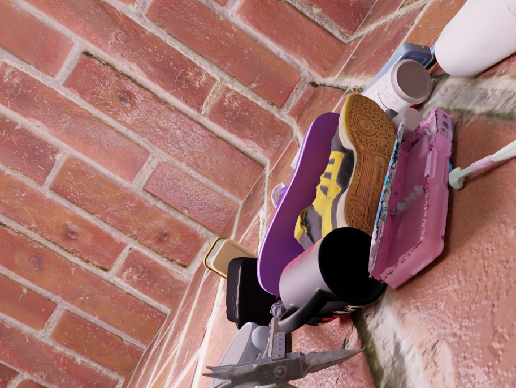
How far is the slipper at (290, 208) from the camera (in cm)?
74.9
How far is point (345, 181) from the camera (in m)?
0.63
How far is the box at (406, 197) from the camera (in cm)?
55.2
